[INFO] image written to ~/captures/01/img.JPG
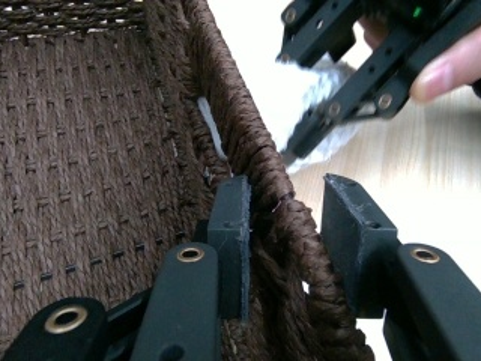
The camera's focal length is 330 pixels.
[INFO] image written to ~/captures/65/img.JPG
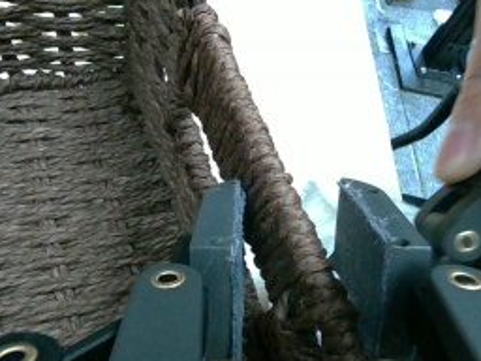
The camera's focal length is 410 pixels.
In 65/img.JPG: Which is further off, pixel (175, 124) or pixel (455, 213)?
pixel (175, 124)
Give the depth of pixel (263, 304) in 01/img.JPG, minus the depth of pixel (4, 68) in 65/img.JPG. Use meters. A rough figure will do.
-0.12
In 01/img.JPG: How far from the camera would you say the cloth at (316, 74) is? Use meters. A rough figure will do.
0.16
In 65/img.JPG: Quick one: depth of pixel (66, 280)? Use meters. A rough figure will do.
0.19
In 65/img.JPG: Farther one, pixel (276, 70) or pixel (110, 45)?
pixel (276, 70)
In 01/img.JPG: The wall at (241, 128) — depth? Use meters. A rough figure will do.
0.11
